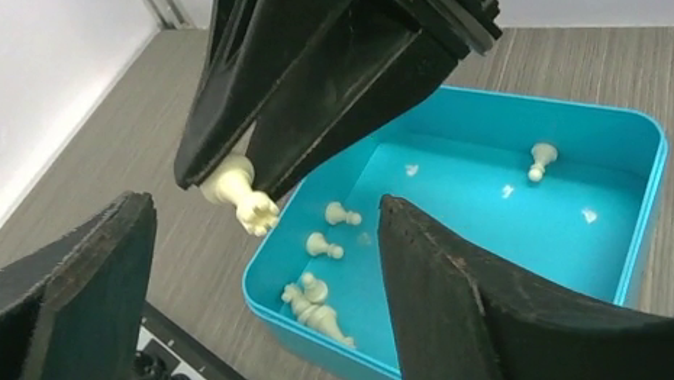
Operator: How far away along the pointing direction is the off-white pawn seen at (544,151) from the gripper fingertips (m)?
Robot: Still 0.141 meters.
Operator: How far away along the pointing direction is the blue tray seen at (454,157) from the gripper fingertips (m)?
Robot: Still 0.163 meters.
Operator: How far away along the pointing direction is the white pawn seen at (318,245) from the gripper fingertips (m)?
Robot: Still 0.105 meters.
